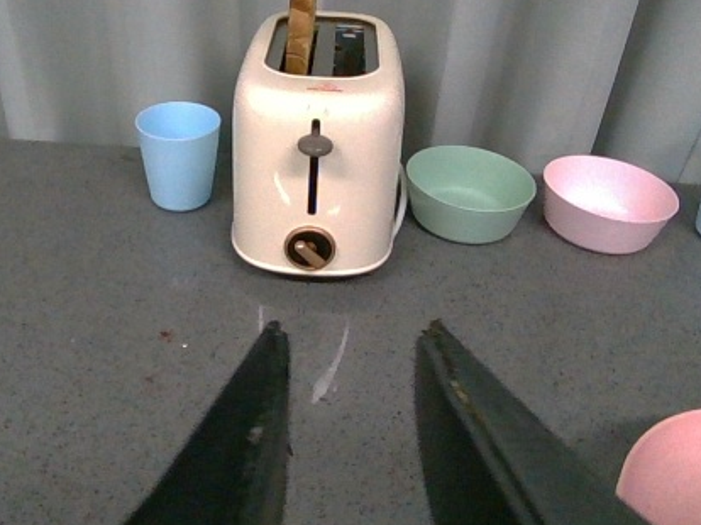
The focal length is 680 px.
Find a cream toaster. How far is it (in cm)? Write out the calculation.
Position in the image: (317, 134)
Edge pixels: (232, 141), (400, 141)
Apparent size = 400 − 232 = 168 px
Real size ≈ 12.4 cm
Distance = focal length × real size / apparent size = 680 × 12.4 / 168 = 50.2 cm
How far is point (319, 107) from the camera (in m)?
0.469
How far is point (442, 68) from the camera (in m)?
0.684
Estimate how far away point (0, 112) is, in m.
0.775
